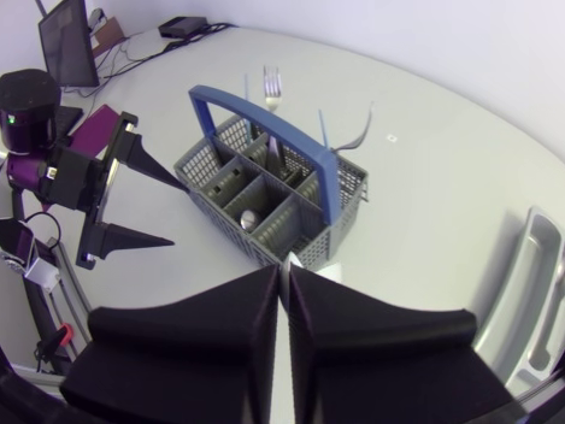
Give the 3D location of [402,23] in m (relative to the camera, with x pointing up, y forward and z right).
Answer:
(0.456, 0.503, 0.294)

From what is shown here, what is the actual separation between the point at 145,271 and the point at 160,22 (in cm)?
143.0

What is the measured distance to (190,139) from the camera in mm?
557

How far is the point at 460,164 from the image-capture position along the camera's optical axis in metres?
0.435

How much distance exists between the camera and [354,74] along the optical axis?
604mm

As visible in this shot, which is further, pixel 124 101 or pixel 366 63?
pixel 124 101

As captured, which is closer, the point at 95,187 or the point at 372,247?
the point at 95,187

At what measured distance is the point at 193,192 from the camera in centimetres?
35.0

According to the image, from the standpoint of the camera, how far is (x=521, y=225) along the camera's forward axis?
353 millimetres

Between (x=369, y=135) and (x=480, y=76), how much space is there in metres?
0.347

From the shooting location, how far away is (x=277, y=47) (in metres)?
0.720

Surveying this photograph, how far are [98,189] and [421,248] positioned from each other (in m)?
0.443

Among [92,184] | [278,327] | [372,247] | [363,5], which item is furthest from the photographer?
[363,5]

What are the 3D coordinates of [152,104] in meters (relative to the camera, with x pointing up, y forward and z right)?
(0.298, 0.665, -0.367)

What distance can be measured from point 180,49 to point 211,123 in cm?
72.8

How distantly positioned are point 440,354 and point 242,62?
819 millimetres

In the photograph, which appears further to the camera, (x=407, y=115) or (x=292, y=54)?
(x=292, y=54)

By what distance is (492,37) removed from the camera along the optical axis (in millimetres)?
368

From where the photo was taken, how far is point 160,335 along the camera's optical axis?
0.039 meters

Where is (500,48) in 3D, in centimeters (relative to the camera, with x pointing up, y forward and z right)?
(34.9, 37.2, 47.7)

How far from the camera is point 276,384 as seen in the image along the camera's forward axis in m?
0.308

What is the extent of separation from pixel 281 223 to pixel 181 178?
15.2 cm

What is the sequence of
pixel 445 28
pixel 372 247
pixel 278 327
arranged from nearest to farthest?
pixel 278 327 < pixel 372 247 < pixel 445 28
